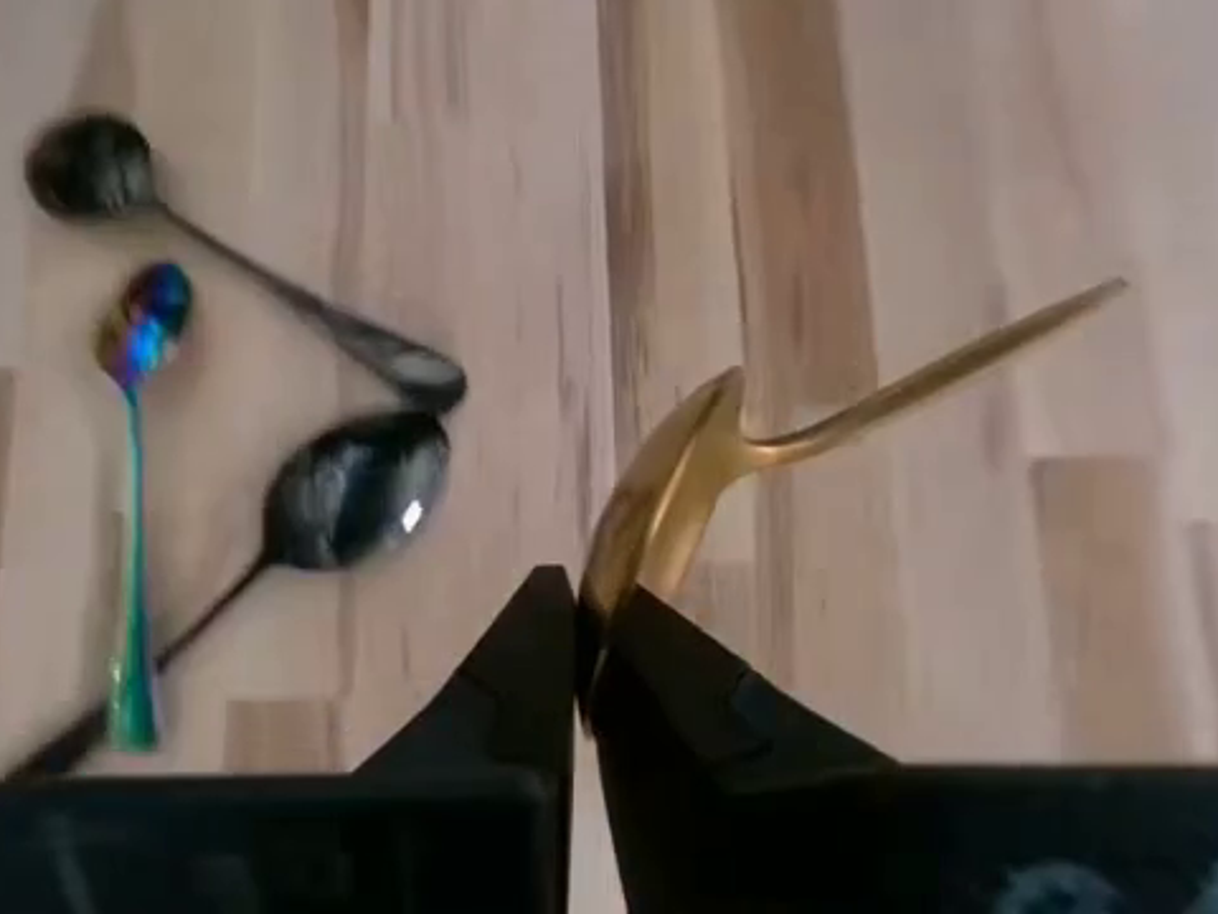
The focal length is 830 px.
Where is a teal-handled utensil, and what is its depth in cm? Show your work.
Pixel: (140, 331)
Opposite edges: (112, 744), (148, 268)
Size in the image = sqrt((148 - 112)^2 + (744 - 268)^2) = 477 px
Physical size ≈ 16.7 cm
Depth = focal length * physical size / size in the image = 830 * 16.7 / 477 = 29.1 cm
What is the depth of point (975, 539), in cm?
26.1
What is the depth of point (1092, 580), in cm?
25.5
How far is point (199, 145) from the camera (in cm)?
31.7
